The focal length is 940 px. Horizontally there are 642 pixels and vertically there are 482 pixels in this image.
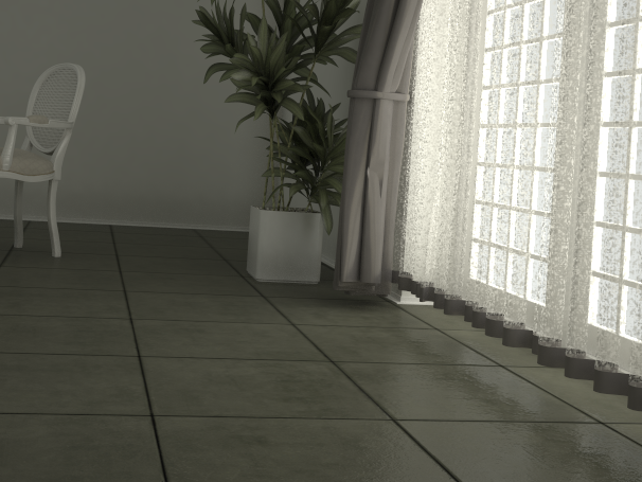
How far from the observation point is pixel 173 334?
10.8 ft

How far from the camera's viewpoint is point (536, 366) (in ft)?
10.7

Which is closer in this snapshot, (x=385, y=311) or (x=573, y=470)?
(x=573, y=470)

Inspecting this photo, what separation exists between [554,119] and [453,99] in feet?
2.44

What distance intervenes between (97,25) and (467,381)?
4775mm

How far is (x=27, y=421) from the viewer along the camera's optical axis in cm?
221

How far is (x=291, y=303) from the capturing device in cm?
411

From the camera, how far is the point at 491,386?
116 inches

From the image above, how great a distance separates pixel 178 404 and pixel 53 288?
1.75 m

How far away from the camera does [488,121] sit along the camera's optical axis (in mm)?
3257

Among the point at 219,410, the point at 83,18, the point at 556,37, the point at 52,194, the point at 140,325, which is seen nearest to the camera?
the point at 219,410

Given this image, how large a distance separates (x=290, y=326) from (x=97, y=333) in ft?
2.47

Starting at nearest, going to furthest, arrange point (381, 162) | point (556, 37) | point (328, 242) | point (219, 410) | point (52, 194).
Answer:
point (219, 410)
point (556, 37)
point (381, 162)
point (52, 194)
point (328, 242)

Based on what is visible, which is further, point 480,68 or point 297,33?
point 297,33

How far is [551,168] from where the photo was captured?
290 centimetres

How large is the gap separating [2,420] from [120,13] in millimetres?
5100

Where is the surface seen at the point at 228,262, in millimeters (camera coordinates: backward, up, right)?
(-5313, -118, -525)

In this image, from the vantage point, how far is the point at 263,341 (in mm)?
3292

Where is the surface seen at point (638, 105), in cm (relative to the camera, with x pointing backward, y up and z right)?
(-246, 35, 82)

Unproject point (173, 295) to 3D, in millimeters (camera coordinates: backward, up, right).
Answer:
(-4084, -234, -643)

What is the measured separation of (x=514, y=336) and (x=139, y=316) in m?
1.39

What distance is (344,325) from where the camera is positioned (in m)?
3.71

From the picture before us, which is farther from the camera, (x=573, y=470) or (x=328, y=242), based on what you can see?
(x=328, y=242)
